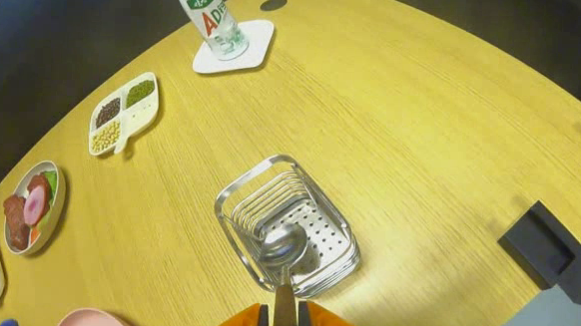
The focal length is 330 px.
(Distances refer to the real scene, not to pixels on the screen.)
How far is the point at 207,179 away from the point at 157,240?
0.099 meters

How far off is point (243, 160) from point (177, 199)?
95mm

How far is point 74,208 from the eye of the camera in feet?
1.379

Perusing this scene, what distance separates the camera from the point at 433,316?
0.202m

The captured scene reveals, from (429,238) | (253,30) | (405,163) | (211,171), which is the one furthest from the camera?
(253,30)

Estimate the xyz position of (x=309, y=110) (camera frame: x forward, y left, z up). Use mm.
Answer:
(381, -23, 72)

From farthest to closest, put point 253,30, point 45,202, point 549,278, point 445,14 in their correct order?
point 445,14 → point 253,30 → point 45,202 → point 549,278

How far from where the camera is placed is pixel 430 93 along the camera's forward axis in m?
0.339

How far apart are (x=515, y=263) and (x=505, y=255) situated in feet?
0.039

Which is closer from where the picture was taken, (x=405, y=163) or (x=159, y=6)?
(x=405, y=163)

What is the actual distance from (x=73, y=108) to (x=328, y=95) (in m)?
0.573

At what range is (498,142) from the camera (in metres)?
0.271

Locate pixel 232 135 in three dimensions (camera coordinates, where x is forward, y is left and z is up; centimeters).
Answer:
(39.7, 7.2, 4.0)

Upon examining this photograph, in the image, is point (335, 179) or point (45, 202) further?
point (45, 202)

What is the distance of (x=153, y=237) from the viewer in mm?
341

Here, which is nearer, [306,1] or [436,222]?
[436,222]

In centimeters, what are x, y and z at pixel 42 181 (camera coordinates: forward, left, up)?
(44.7, 42.8, -3.0)

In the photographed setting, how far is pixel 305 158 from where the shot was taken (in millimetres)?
339

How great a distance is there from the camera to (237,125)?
0.405m

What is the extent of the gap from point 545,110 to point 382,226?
23.7 centimetres

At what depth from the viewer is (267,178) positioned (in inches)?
13.45

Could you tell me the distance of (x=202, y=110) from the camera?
0.447 meters

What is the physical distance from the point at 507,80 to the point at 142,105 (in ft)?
1.718
